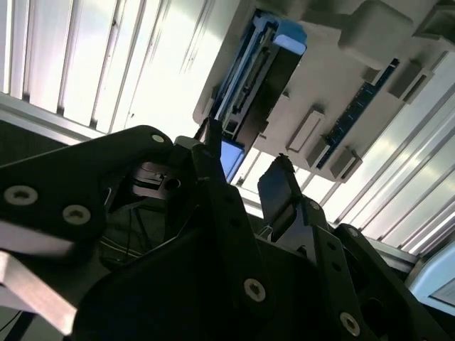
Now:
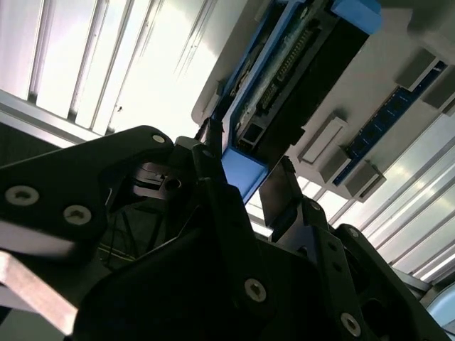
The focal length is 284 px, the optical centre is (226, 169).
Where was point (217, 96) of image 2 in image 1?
[211, 100]
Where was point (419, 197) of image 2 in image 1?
[398, 175]
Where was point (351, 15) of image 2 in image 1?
[285, 45]
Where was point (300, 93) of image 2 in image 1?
[261, 96]
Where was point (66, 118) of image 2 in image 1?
[88, 126]
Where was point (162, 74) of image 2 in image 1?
[166, 84]
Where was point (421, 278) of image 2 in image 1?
[410, 251]
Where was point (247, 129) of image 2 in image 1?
[227, 123]
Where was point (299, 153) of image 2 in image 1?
[286, 143]
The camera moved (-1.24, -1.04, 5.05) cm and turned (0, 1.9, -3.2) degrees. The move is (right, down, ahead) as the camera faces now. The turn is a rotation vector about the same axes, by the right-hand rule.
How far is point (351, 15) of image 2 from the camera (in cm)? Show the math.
Same point in image 1: (285, 45)
Lens distortion: small
With the camera's turn undone = (285, 45) rotated by (0, -1.9, 3.2) degrees = (282, 49)
Parallax in x = 282 − 351 = -69 px
Pixels from centre = 282 − 226 = 56 px
Depth = (focal length × move right − pixels from centre × move ahead) ÷ parallax = (284 × (-1.24) − 56 × 5.05) ÷ (-69) = (-352.16 − 282.8) ÷ (-69) = -634.96 ÷ (-69) = 9.2 cm
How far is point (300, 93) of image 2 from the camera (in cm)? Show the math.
Same point in image 1: (261, 96)
Lens distortion: small
With the camera's turn undone = (261, 96) rotated by (0, -1.9, 3.2) degrees = (255, 98)
Parallax in x = 255 − 300 = -45 px
Pixels from centre = 255 − 226 = 29 px
Depth = (focal length × move right − pixels from centre × move ahead) ÷ parallax = (284 × (-1.24) − 29 × 5.05) ÷ (-45) = (-352.16 − 146.45) ÷ (-45) = -498.61 ÷ (-45) = 11.1 cm
